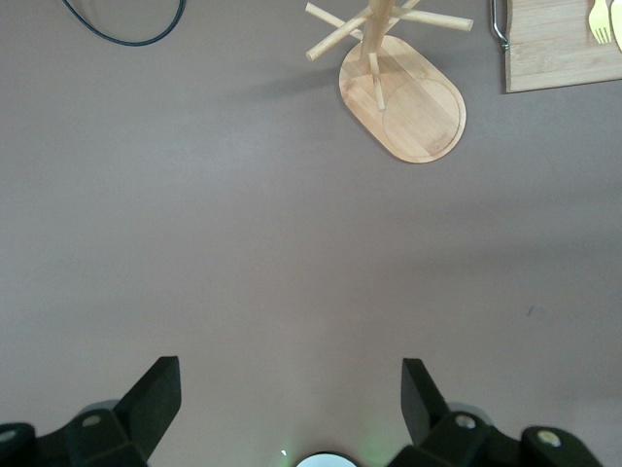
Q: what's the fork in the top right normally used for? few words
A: Picking up and eating food
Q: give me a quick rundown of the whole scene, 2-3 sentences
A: A mostly empty grey surface seen from above, with a wooden peg stand near the top and part of a wooden board with gold-coloured cutlery in the top right corner. A dark cable or cord curves in at the top left. Two black gripper fingers show at the bottom, with part of a round white object between them.
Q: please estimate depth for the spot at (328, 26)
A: Estimated at 58.3 centimetres.
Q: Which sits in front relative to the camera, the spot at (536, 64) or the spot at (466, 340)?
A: the spot at (536, 64)
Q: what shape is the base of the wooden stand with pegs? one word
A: Oval
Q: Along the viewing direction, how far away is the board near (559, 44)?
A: 54.8 centimetres, roughly.
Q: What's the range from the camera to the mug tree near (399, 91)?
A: Maybe 58.3 centimetres.
